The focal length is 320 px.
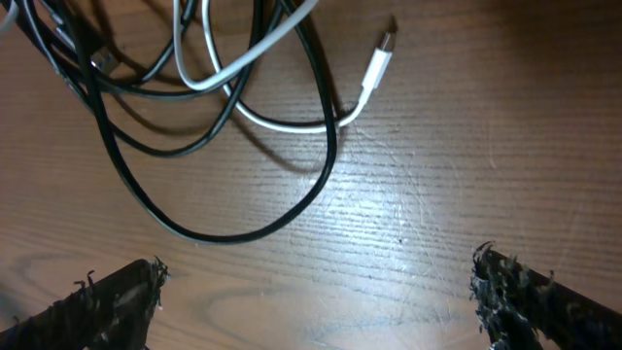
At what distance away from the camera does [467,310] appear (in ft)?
0.605

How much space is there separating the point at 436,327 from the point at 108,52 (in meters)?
0.252

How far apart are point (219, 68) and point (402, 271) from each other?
0.501ft

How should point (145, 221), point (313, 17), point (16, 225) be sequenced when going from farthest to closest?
point (16, 225), point (145, 221), point (313, 17)

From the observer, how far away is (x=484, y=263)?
88mm

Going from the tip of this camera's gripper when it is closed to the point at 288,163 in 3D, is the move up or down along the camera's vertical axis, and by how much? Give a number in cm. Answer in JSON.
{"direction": "up", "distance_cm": 4.0}

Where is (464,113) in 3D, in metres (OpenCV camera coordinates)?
(0.070, -0.027, 0.140)

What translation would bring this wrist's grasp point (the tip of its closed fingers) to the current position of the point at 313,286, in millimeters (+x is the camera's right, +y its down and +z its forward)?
(4, 41, 116)

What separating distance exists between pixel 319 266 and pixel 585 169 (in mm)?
145

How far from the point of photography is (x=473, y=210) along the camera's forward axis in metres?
0.158

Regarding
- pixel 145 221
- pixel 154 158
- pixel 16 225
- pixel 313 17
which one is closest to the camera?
pixel 313 17

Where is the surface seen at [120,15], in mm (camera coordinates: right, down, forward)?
(-99, -84, 166)

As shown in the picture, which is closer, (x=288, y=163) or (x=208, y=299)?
(x=288, y=163)

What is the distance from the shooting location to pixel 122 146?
20.5cm

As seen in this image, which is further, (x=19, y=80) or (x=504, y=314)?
(x=19, y=80)

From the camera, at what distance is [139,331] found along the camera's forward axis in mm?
86

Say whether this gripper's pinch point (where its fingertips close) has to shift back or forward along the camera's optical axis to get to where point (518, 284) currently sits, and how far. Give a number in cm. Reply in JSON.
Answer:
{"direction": "back", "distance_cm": 2.1}

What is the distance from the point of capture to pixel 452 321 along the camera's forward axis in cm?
19.1

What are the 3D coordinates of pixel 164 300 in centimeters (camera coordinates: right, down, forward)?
(-12.2, 10.8, 26.6)

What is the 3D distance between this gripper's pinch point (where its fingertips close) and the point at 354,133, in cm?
8.7

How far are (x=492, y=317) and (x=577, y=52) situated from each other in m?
0.106

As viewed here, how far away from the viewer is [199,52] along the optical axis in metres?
0.162

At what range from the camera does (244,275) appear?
22.5 centimetres

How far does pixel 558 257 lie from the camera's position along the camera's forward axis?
156 mm

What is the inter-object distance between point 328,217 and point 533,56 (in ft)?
0.397

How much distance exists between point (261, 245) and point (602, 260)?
0.181 m

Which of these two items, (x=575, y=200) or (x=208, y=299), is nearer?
(x=575, y=200)
